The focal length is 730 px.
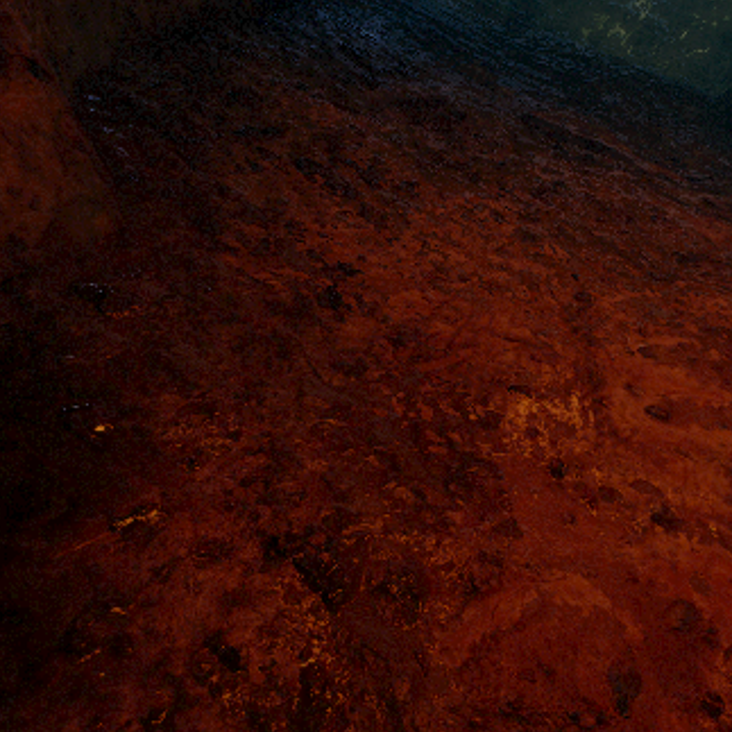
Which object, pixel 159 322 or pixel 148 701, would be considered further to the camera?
pixel 159 322

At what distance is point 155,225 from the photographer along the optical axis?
2.34 metres

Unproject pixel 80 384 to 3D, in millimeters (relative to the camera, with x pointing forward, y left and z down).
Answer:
(1796, 664, 53)

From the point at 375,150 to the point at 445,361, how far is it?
1.42 metres

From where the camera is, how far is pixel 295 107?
10.8 feet

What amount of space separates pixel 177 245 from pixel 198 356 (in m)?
0.49

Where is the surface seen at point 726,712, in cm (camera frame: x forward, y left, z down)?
(148, -81, 78)

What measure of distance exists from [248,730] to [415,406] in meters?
1.00

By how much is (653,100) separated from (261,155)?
3.26 metres

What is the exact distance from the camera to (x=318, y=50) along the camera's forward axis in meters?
3.95

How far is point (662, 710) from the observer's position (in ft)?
4.77

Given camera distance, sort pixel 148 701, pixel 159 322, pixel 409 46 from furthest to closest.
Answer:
1. pixel 409 46
2. pixel 159 322
3. pixel 148 701

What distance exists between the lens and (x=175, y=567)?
1.48 metres

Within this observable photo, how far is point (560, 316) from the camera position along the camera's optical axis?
2.57m

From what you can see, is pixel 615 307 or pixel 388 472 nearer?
pixel 388 472

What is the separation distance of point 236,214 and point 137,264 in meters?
0.49

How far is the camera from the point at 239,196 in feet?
8.73

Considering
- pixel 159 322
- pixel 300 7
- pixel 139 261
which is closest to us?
pixel 159 322

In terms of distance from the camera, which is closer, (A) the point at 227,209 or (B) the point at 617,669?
(B) the point at 617,669

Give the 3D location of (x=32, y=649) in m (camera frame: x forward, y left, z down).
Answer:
(1.29, 0.57, 0.50)

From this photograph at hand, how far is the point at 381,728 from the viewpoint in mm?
1294

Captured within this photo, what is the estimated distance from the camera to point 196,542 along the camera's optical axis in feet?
4.98

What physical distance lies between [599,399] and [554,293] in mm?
595
